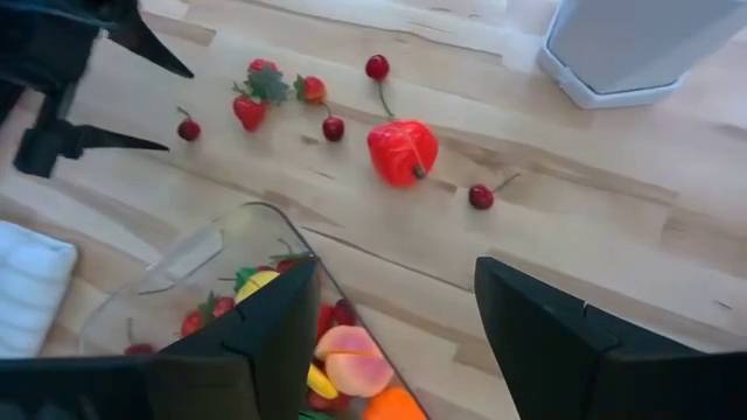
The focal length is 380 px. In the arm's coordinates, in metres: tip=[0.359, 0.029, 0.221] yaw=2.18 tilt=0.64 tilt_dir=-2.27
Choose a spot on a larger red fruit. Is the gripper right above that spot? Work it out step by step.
Larger red fruit: at (403, 144)
Going straight down, the gripper lands at: (433, 294)
Error right in the picture ≈ -0.020 m
Error up in the picture ≈ 0.121 m
Picture right, in the arm's axes = (cos(yaw), sin(yaw)) = (cos(2.18), sin(2.18)) = (-0.572, 0.820)
Picture up, in the arm's axes = (-sin(yaw), cos(yaw)) = (-0.820, -0.572)
Move = error right × picture right + error up × picture up = -0.020 × (-0.572, 0.820) + 0.121 × (-0.820, -0.572) = (-0.088, -0.086) m
New position = tip + move = (0.359, 0.029) + (-0.088, -0.086) = (0.271, -0.057) m
Length of the move = √((-0.088)² + (-0.086)²) = 0.123 m
Lined up (within 0.02 m)? 0.123 ≥ 0.02, so no
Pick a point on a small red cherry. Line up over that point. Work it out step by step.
Small red cherry: at (333, 127)
Going straight down, the gripper lands at: (433, 294)
Error right in the picture ≈ -0.090 m
Error up in the picture ≈ 0.156 m
Picture right, in the arm's axes = (cos(yaw), sin(yaw)) = (cos(2.18), sin(2.18)) = (-0.572, 0.820)
Picture up, in the arm's axes = (-sin(yaw), cos(yaw)) = (-0.820, -0.572)
Move = error right × picture right + error up × picture up = -0.090 × (-0.572, 0.820) + 0.156 × (-0.820, -0.572) = (-0.076, -0.163) m
New position = tip + move = (0.359, 0.029) + (-0.076, -0.163) = (0.283, -0.134) m
Length of the move = √((-0.076)² + (-0.163)²) = 0.180 m
Already lined up (within 0.02 m)? 0.180 ≥ 0.02, so no
